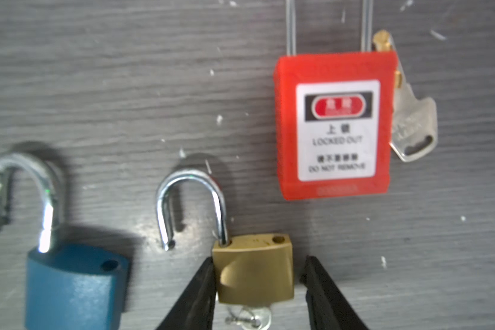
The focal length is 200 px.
In the camera image, which way does the gripper travel when it goes straight from the red padlock @ (334, 90) over to the small brass padlock @ (252, 259): left or right?
Left.
Pushing the metal key @ (414, 125) over toward the red padlock @ (334, 90): left or right, camera view?
Left.
With x set to the small brass padlock @ (252, 259)'s center column, would img[:, :x] contain the metal key @ (414, 125)'s center?
No.
If the picture were flipped upside down, would the small brass padlock @ (252, 259) be below the red padlock @ (334, 90)?
No.
